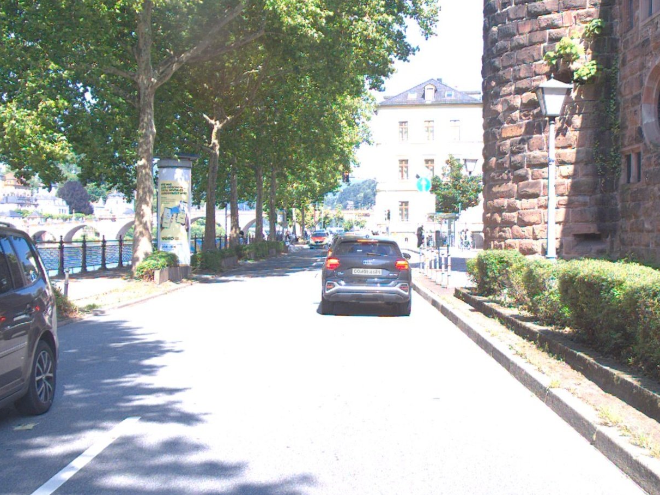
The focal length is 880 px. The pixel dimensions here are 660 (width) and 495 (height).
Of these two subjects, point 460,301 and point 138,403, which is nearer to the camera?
point 138,403

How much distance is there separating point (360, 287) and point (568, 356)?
720 centimetres

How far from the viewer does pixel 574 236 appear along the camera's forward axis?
2569cm

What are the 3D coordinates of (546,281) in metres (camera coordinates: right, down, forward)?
(2.95, 0.44, 11.86)

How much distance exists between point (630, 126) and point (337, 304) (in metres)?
11.7

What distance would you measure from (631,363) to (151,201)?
22.1 meters

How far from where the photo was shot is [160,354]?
39.1ft

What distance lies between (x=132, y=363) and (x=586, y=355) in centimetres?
546

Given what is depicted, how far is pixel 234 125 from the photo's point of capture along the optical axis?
49911mm

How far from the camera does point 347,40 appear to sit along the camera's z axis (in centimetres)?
3224

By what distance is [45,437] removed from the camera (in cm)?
691

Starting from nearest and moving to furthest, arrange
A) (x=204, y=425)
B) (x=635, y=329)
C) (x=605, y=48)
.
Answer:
(x=204, y=425)
(x=635, y=329)
(x=605, y=48)

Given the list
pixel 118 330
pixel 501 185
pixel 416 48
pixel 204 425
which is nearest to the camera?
pixel 204 425

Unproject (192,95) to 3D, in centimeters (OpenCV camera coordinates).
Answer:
(-597, -634, 3856)

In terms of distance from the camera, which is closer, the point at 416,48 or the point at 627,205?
the point at 627,205

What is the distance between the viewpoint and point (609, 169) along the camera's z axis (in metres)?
25.2

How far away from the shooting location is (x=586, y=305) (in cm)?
969

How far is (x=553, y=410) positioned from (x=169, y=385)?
12.8 ft

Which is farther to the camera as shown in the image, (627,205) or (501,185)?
(501,185)

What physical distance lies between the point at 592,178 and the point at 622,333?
17.7m

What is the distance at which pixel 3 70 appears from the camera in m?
27.0

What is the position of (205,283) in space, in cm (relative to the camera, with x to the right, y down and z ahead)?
(-414, 115, 2954)

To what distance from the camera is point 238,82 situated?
138ft
